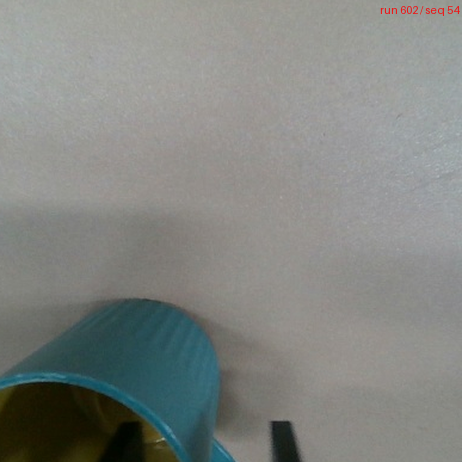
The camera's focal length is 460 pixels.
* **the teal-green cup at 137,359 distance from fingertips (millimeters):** 42
